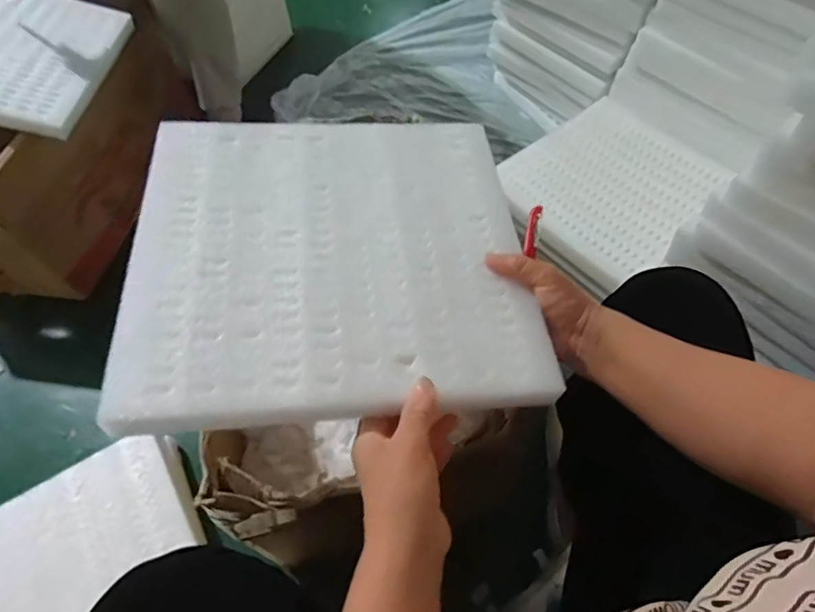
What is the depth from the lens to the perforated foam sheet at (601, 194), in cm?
96.6
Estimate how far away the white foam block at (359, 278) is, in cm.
48.6
